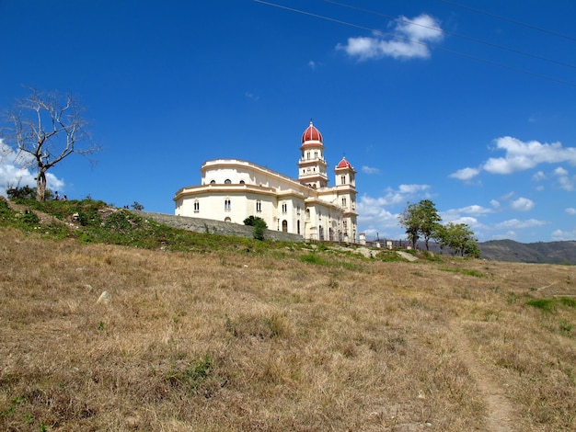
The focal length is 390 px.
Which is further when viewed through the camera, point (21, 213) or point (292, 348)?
point (21, 213)

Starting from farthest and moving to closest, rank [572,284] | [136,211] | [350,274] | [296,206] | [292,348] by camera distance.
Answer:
[296,206] → [136,211] → [572,284] → [350,274] → [292,348]

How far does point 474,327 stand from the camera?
977 centimetres

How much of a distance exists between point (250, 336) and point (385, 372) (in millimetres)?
2623

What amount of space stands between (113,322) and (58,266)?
6141 mm

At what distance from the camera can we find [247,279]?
1370 cm

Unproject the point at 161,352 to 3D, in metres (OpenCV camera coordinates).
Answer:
(-1.92, 2.07, 5.84)

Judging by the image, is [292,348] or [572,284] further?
[572,284]

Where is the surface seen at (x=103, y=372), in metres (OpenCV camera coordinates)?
(-2.40, 2.04, 5.02)

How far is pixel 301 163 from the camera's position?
231 ft

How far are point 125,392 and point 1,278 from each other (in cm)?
748

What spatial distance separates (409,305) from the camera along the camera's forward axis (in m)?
12.2

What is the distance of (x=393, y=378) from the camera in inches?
232

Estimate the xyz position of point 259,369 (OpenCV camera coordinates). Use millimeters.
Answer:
(-415, 2279, 5703)

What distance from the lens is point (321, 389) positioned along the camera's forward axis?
523 cm

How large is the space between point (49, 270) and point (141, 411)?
28.7ft

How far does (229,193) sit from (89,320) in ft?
122

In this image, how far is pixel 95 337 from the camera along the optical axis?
6332 mm

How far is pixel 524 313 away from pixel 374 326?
6.36 m

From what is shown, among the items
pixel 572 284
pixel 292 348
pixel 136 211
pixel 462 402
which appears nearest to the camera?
pixel 462 402

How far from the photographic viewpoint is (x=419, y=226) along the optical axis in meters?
56.1

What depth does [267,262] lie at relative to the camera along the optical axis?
19.2 meters

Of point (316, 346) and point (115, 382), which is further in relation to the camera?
point (316, 346)
